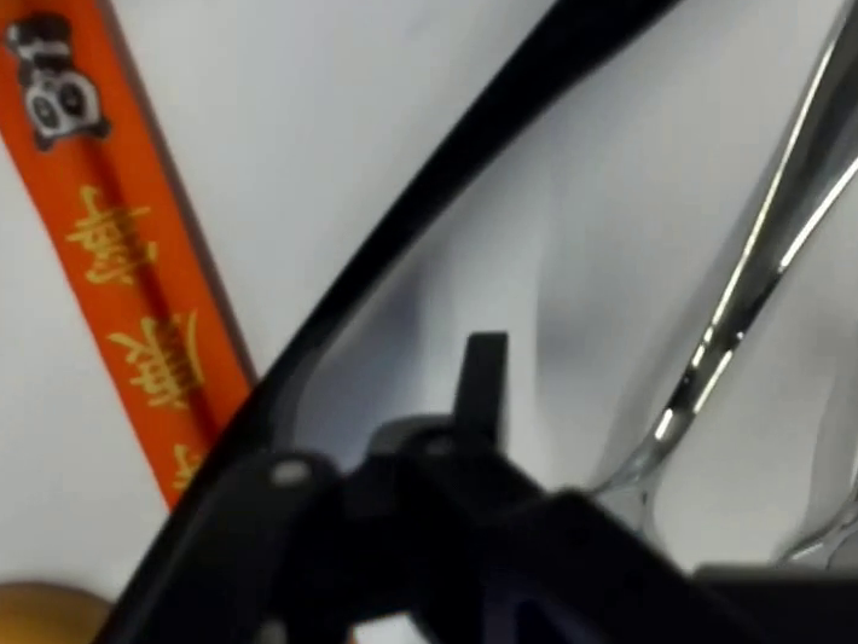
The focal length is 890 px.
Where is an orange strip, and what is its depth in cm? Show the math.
Position in the image: (28, 13)
Endpoints: (51, 238), (177, 189)
Size in pixels = √((177 - 51)² + (238 - 189)²) = 135 px
Real size ≈ 2.6 cm
Distance = focal length · real size / size in pixels = 890 · 2.6 / 135 = 17.1 cm
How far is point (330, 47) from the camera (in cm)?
16.9
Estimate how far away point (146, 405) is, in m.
0.183
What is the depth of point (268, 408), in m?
0.179
